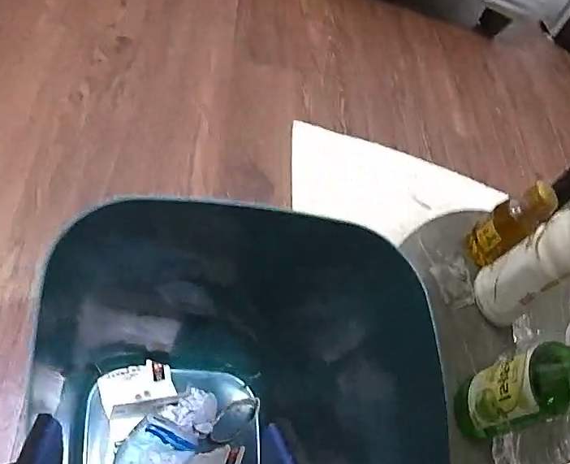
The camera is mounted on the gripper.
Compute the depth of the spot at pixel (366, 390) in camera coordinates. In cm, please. 34.2cm, roughly.
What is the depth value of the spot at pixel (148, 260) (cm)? It's roughly 31.4cm from the lens.
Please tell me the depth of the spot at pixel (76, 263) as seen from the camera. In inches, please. About 10.4in from the camera.
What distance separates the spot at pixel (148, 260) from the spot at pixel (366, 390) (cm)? 17.7cm or so.
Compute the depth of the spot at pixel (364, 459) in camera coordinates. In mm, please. Close to 329mm.
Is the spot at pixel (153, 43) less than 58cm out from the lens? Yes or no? No.
